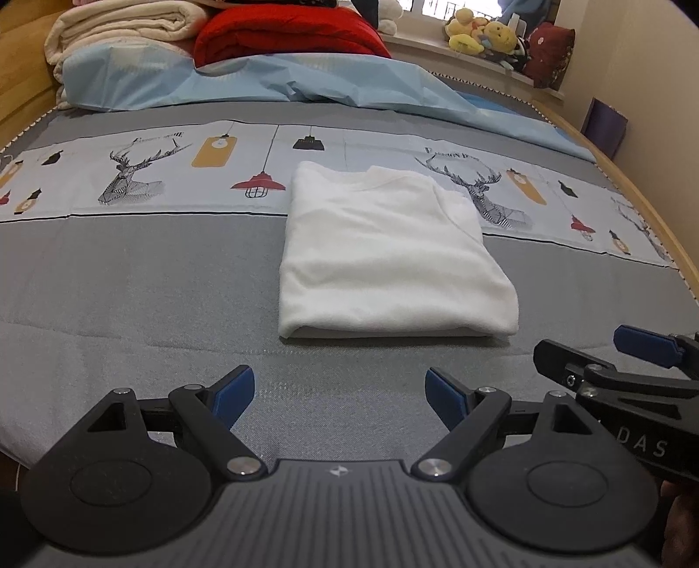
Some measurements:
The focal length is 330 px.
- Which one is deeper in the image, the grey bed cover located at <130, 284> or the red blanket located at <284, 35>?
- The red blanket
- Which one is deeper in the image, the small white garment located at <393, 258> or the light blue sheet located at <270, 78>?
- The light blue sheet
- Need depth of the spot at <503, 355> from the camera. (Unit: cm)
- 30.5 centimeters
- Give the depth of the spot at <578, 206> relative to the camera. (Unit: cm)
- 56.7 centimeters
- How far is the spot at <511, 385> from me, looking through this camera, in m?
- 0.283 meters
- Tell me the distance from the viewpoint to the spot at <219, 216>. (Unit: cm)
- 39.0 centimeters
